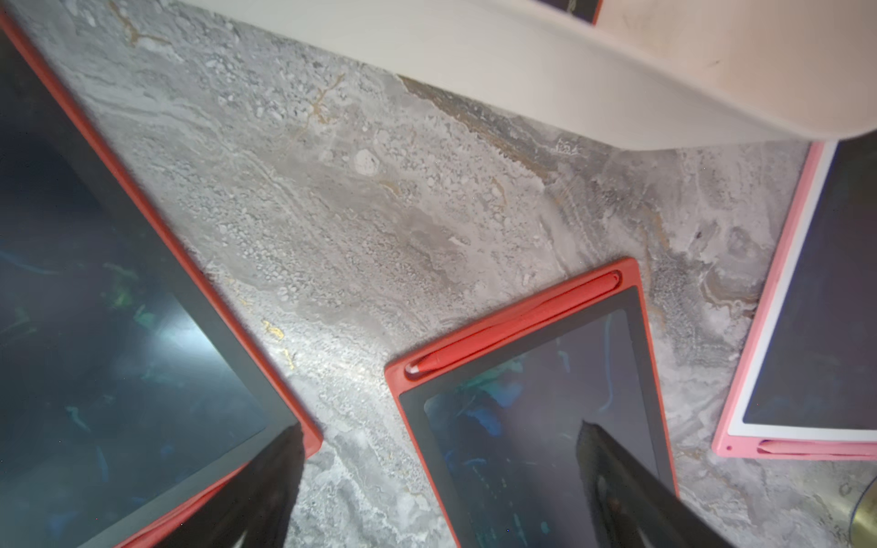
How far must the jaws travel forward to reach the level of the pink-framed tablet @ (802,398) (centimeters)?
8.9 cm
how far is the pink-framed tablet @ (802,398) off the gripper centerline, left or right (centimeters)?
24.5 cm to the right
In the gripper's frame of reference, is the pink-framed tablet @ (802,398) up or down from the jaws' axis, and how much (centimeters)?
7.8 cm down
